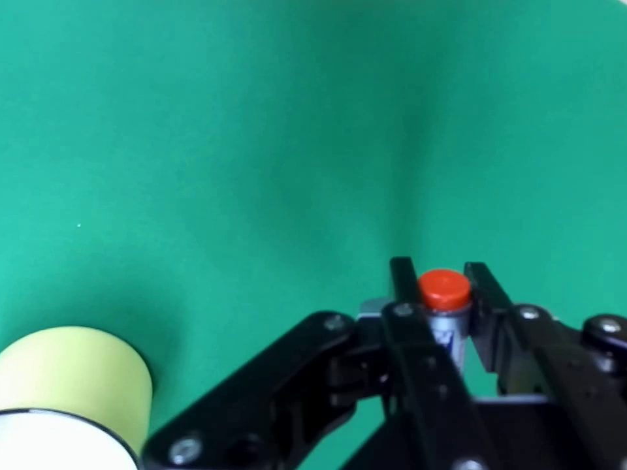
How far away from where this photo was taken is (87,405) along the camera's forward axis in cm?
21.5

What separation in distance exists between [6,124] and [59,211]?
0.047 m

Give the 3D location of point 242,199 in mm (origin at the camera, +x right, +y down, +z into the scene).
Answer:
(-40, -20, 279)

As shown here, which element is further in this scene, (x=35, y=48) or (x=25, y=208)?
(x=25, y=208)

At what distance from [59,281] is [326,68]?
0.187m

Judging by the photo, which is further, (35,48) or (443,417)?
(35,48)

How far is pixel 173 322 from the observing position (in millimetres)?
294

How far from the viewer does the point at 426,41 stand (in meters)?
0.272

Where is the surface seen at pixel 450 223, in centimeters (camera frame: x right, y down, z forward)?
(9.1, -0.8, 31.0)

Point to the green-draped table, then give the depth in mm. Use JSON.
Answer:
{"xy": [196, 131], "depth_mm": 263}

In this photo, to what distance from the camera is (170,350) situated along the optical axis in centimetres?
29.9

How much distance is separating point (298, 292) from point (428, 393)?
0.219 m

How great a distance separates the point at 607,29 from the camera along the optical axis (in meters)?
0.294

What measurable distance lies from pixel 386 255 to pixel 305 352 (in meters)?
0.206

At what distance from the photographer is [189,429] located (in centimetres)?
8.8

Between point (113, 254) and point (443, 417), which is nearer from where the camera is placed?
point (443, 417)

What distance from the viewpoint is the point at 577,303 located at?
13.85 inches

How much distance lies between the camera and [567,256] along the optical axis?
33.7 centimetres
